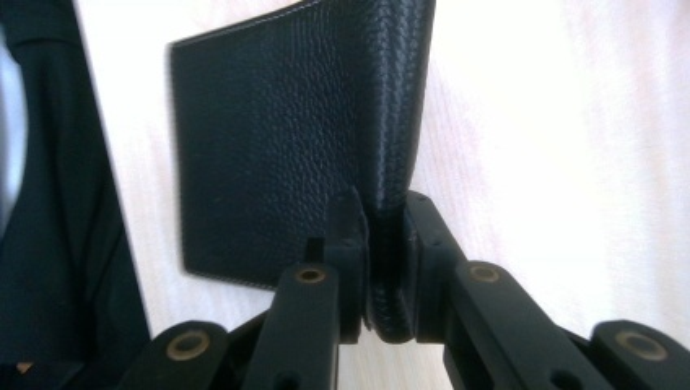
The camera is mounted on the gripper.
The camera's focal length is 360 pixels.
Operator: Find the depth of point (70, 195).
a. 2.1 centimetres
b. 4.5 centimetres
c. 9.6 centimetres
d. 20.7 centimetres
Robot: d
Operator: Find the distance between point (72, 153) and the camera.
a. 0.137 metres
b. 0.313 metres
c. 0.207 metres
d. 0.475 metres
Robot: c
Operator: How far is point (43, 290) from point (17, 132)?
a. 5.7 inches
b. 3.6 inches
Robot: b
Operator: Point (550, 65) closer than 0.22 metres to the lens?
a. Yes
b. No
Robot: a
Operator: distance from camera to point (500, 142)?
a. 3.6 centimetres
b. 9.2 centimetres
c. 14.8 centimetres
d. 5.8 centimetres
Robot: c
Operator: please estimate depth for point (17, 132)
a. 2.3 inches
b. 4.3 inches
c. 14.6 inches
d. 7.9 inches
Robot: d
